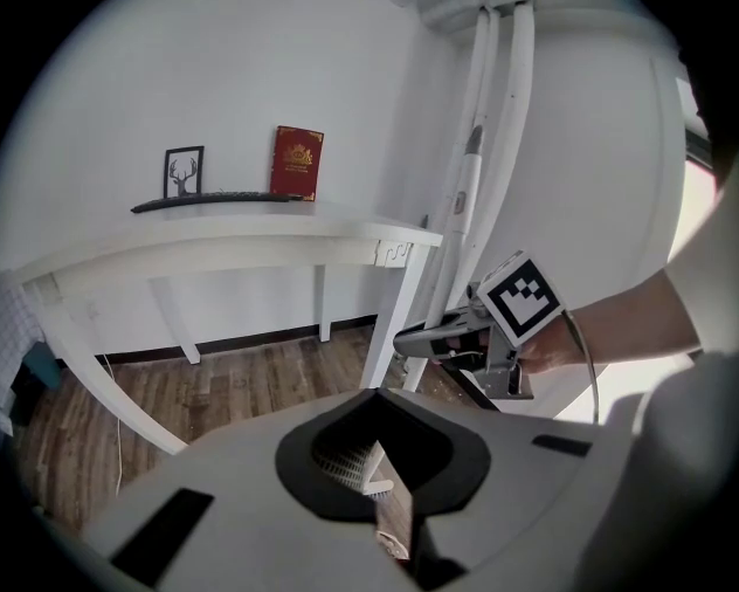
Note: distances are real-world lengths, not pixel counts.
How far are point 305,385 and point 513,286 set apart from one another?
0.875 meters

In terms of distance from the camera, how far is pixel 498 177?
0.440 m

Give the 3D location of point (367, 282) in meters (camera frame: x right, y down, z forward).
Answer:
(-0.010, -0.079, 1.032)

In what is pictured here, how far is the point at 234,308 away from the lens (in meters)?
0.717

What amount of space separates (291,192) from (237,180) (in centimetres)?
21.0

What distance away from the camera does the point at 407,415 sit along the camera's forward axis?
73mm

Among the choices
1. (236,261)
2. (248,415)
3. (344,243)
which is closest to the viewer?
(236,261)

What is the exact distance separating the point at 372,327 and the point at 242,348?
821mm

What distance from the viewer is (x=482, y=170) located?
19.26 inches

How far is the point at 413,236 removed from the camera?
0.278 metres

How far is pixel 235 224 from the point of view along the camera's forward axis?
5.93 inches

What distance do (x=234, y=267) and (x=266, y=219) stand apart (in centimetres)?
8.3

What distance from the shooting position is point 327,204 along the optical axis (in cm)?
58.8

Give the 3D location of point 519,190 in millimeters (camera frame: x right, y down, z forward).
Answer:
(612, -437, 525)

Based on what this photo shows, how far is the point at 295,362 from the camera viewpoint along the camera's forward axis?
0.853 m

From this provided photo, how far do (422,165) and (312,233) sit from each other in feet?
3.106

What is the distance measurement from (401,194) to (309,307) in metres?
0.776

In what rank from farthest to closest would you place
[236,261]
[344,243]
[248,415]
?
[248,415] → [344,243] → [236,261]

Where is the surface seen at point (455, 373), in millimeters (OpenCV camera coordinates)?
(510, 463, 935)

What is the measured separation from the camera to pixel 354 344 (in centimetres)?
105.6

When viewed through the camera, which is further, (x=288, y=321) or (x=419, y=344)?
(x=288, y=321)

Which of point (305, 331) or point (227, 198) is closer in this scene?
point (227, 198)

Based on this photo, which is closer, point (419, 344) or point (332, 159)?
point (419, 344)
